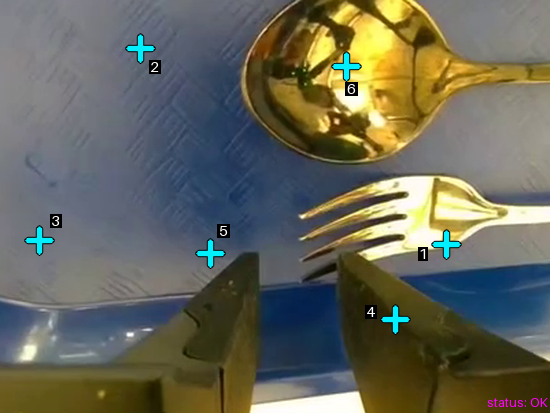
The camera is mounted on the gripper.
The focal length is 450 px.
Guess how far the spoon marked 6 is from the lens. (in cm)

10.1

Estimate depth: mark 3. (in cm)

10.8

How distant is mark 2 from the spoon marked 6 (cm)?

4.7

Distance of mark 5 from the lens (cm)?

11.6

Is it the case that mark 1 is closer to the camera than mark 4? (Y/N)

N.

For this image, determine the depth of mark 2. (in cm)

9.9

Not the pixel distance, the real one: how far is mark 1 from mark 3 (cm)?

10.6

